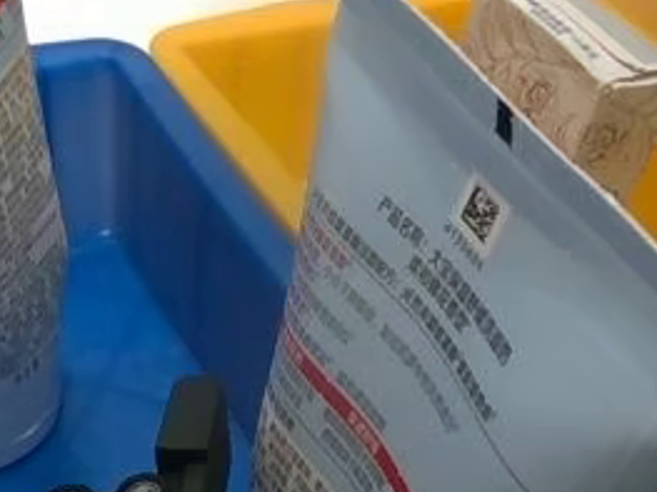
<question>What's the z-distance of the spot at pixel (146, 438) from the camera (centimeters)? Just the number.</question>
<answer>27.0</answer>
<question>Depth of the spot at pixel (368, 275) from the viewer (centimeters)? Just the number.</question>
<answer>13.1</answer>
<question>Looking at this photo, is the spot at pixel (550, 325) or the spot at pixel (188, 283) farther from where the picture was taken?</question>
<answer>spot at pixel (188, 283)</answer>
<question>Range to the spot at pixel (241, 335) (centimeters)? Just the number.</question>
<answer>25.7</answer>
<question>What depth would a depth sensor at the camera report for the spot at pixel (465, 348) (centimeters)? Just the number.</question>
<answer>12.5</answer>
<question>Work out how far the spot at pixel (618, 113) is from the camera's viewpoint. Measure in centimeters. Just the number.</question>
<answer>26.4</answer>
